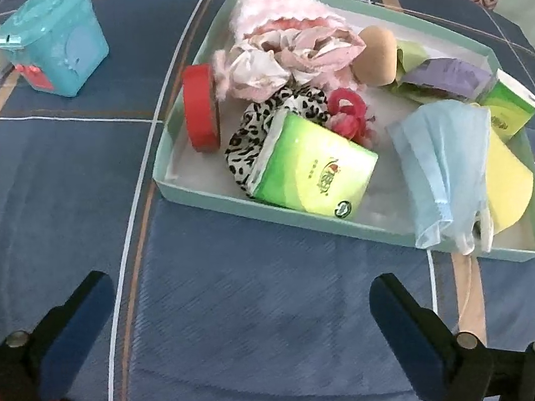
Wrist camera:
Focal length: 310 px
Input: If a text caption were centered exactly between the blue face mask and the green tissue pack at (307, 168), on which side of the caption would the green tissue pack be: left or right?
Output: left
Input: Turned a quarter turn clockwise, would the blue face mask sit above the red tape roll in the picture?
Output: no
Input: For a vector drawn from the red tape roll to the green tissue pack in image coordinates, does its horizontal component point left or right?
Output: right
